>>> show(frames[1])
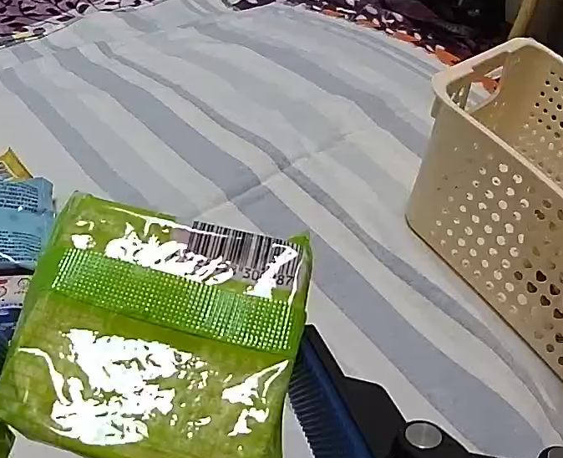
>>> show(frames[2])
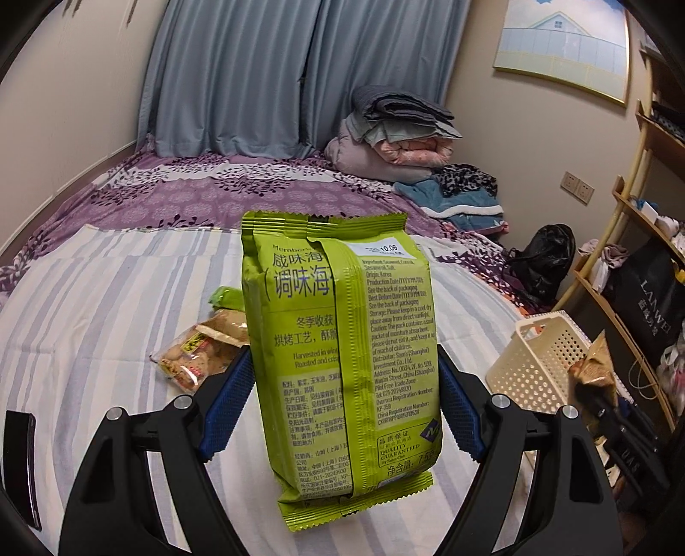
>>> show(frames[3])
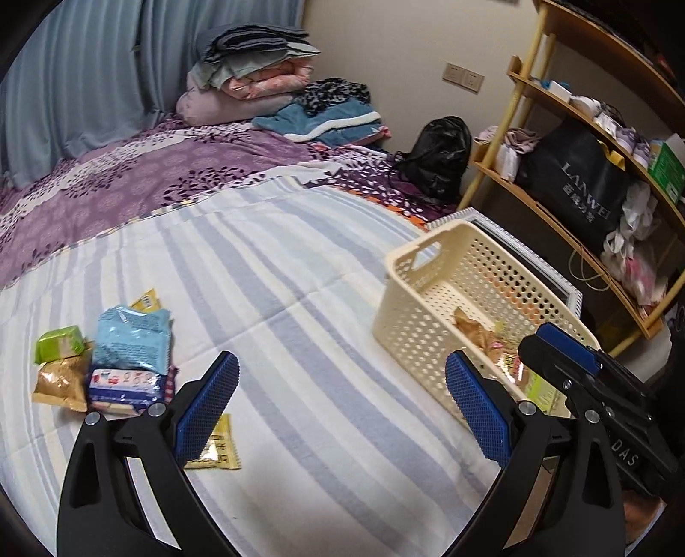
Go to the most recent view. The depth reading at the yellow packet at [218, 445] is 7 in.
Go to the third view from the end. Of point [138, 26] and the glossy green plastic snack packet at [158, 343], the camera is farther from point [138, 26].
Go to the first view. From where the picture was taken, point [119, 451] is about 3 in away.
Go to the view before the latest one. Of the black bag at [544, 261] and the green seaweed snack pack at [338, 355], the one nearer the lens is the green seaweed snack pack.
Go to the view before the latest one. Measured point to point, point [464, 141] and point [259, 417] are 70 in apart.
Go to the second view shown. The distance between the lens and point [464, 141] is 54 in.
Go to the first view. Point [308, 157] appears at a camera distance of 15 in.
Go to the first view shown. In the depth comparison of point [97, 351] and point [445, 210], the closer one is point [97, 351].
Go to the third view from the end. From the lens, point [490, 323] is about 12 in away.
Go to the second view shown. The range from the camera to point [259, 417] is 10 in.
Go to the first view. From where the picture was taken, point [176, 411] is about 4 in away.
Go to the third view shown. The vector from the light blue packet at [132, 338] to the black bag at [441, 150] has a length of 37 in.
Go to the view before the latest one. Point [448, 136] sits 47 in from the camera.
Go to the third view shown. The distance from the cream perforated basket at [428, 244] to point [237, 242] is 11 in.
